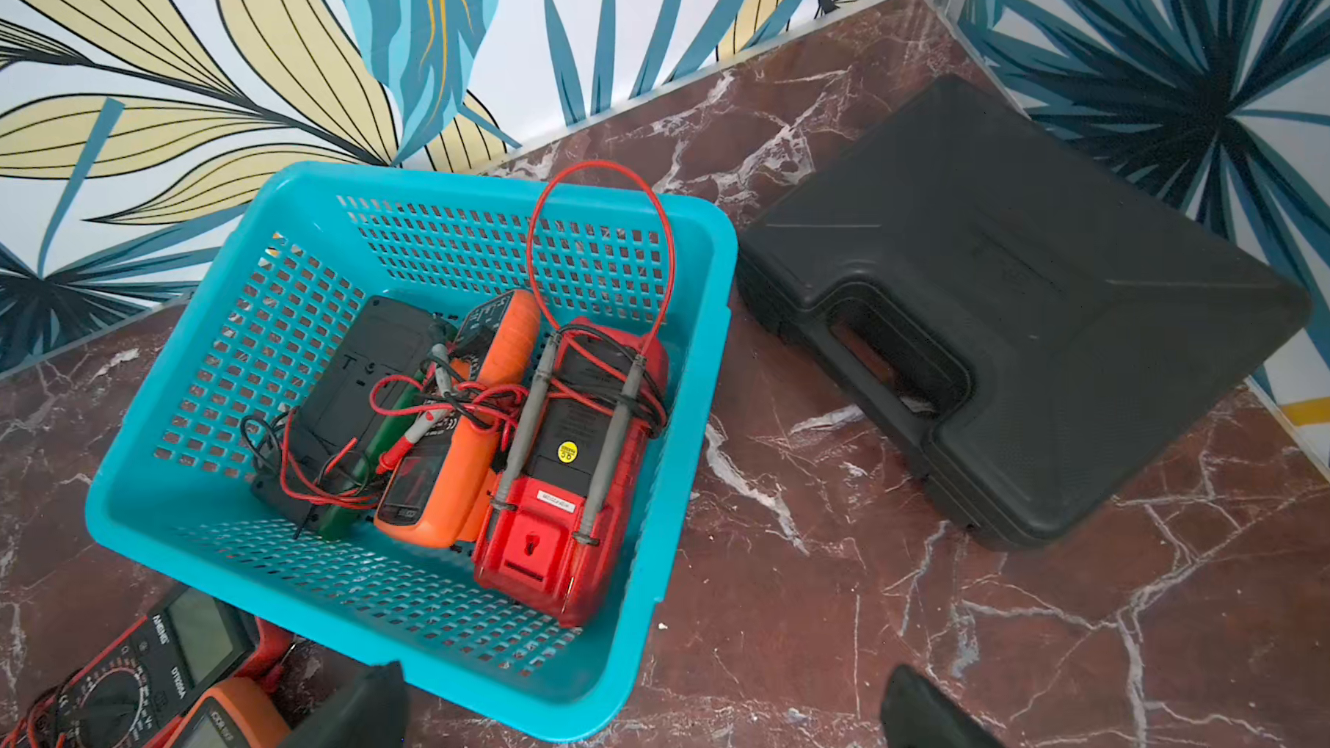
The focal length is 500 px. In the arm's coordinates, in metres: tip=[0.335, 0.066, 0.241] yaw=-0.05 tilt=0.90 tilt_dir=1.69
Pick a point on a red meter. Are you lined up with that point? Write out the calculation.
Red meter: at (547, 563)
Where the gripper would land, going straight down: (712, 660)
Error right in the picture ≈ -0.088 m
Error up in the picture ≈ 0.047 m
Picture right, in the arm's axes = (cos(yaw), sin(yaw)) = (cos(-0.05), sin(-0.05)) = (0.999, -0.050)
Picture up, in the arm's axes = (-sin(yaw), cos(yaw)) = (0.050, 0.999)
Move = error right * picture right + error up * picture up = -0.088 * (0.999, -0.050) + 0.047 * (0.050, 0.999) = (-0.086, 0.051) m
New position = tip + move = (0.335, 0.066) + (-0.086, 0.051) = (0.249, 0.117) m
Length of the move = sqrt((-0.086)^2 + 0.051^2) = 0.100 m
Lined up (within 0.02 m)? 0.100 >= 0.02, so no
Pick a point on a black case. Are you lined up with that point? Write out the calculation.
Black case: at (1046, 299)
Where the gripper would land, going straight down: (712, 660)
Error right in the picture ≈ 0.192 m
Error up in the picture ≈ 0.168 m
Picture right, in the arm's axes = (cos(yaw), sin(yaw)) = (cos(-0.05), sin(-0.05)) = (0.999, -0.050)
Picture up, in the arm's axes = (-sin(yaw), cos(yaw)) = (0.050, 0.999)
Move = error right * picture right + error up * picture up = 0.192 * (0.999, -0.050) + 0.168 * (0.050, 0.999) = (0.200, 0.158) m
New position = tip + move = (0.335, 0.066) + (0.200, 0.158) = (0.535, 0.224) m
Length of the move = sqrt(0.200^2 + 0.158^2) = 0.255 m
Lined up (within 0.02 m)? 0.255 >= 0.02, so no
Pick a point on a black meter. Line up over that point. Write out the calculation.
Black meter: at (200, 642)
Where the gripper would land, going straight down: (712, 660)
Error right in the picture ≈ -0.343 m
Error up in the picture ≈ 0.004 m
Picture right, in the arm's axes = (cos(yaw), sin(yaw)) = (cos(-0.05), sin(-0.05)) = (0.999, -0.050)
Picture up, in the arm's axes = (-sin(yaw), cos(yaw)) = (0.050, 0.999)
Move = error right * picture right + error up * picture up = -0.343 * (0.999, -0.050) + 0.004 * (0.050, 0.999) = (-0.342, 0.021) m
New position = tip + move = (0.335, 0.066) + (-0.342, 0.021) = (-0.007, 0.087) m
Length of the move = sqrt((-0.342)^2 + 0.021^2) = 0.343 m
Lined up already (within 0.02 m)? 0.343 >= 0.02, so no
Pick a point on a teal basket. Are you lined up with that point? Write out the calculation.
Teal basket: at (346, 235)
Where the gripper would land, going straight down: (712, 660)
Error right in the picture ≈ -0.271 m
Error up in the picture ≈ 0.283 m
Picture right, in the arm's axes = (cos(yaw), sin(yaw)) = (cos(-0.05), sin(-0.05)) = (0.999, -0.050)
Picture up, in the arm's axes = (-sin(yaw), cos(yaw)) = (0.050, 0.999)
Move = error right * picture right + error up * picture up = -0.271 * (0.999, -0.050) + 0.283 * (0.050, 0.999) = (-0.257, 0.296) m
New position = tip + move = (0.335, 0.066) + (-0.257, 0.296) = (0.078, 0.362) m
Length of the move = sqrt((-0.257)^2 + 0.296^2) = 0.392 m
Lined up (within 0.02 m)? 0.392 >= 0.02, so no
